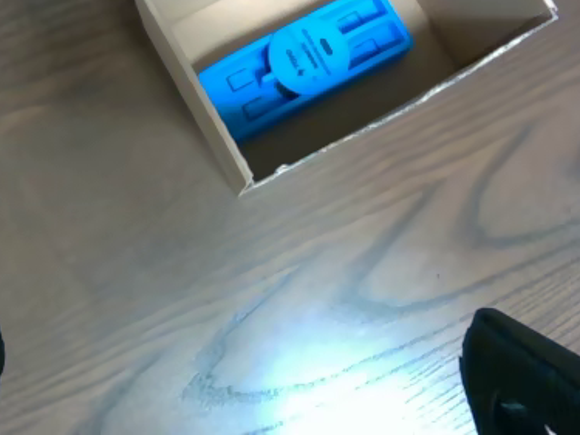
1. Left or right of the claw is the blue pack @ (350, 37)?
right
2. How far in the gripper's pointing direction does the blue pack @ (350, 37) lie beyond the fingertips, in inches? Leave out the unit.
10.6
